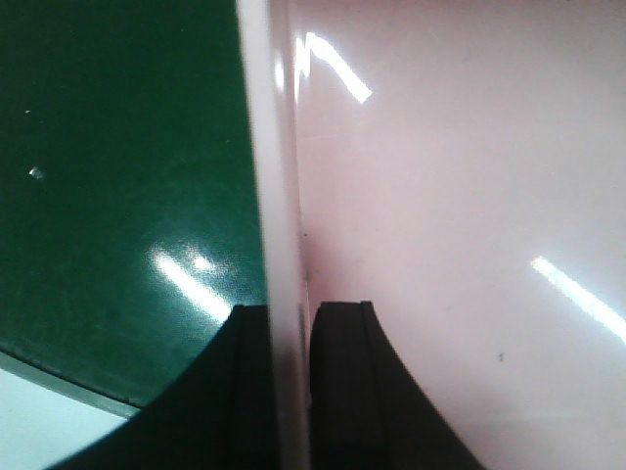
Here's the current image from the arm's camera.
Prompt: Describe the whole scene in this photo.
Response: A glossy dark green surface fills much of the left side, and a smooth pale pink object fills the right, with a pale edge running between them from top to bottom. Black gripper fingers reach in from the bottom, and bright streaks of light reflect off both surfaces. A light-coloured area shows at the lower left corner.

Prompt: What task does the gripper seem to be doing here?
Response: Gripping or handling a pale object's edge

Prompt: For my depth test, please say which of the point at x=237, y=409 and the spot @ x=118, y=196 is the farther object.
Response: spot @ x=118, y=196

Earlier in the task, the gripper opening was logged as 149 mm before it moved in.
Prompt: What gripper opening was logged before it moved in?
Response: 149 mm

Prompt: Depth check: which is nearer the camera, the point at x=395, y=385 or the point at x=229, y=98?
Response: point at x=395, y=385

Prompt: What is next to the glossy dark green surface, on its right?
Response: A smooth pale pink object with a raised edge is next to it.

